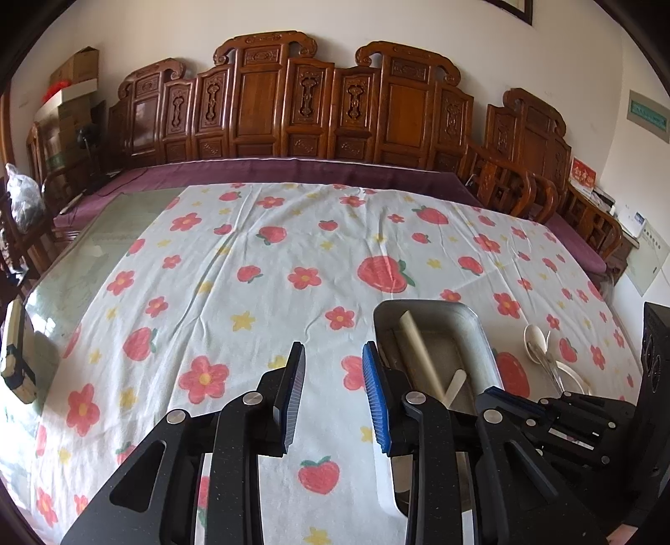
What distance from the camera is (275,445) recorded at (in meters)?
0.067

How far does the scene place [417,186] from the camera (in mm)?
912

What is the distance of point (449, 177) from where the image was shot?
105.0cm

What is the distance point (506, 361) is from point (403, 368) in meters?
0.150

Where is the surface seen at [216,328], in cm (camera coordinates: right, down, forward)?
(-13.8, 5.0, 27.5)

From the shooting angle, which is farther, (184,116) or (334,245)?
(184,116)

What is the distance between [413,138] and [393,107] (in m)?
0.177

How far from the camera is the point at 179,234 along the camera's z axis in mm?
404

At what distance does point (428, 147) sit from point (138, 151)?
159.1cm

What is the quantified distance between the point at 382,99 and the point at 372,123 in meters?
0.133

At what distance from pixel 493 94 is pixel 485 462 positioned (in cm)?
157.9

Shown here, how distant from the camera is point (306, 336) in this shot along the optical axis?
0.282 meters

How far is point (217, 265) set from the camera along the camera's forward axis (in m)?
0.352

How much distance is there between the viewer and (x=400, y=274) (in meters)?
0.371

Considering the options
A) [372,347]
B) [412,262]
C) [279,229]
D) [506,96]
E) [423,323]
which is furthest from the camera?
[506,96]

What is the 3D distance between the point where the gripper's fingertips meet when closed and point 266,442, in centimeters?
6.9

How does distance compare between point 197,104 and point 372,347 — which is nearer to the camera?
point 372,347

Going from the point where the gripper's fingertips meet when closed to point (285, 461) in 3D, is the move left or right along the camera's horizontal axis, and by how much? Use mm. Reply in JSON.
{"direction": "left", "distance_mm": 42}

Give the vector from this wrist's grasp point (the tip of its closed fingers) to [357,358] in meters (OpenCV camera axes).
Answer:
(0.025, 0.043, 0.136)

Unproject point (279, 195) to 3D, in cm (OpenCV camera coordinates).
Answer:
(-12.0, -19.3, 52.4)

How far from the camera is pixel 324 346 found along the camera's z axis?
0.274 m

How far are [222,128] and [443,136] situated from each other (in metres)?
1.078

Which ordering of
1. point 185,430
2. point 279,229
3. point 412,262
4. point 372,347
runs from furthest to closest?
point 279,229
point 412,262
point 372,347
point 185,430

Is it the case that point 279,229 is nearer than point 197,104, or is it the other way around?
point 279,229

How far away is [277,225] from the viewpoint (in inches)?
17.21

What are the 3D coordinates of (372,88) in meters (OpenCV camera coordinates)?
(0.173, -0.907, 0.925)

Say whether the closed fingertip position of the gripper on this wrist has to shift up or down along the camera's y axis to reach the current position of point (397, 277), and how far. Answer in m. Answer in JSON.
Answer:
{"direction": "up", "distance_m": 0.047}
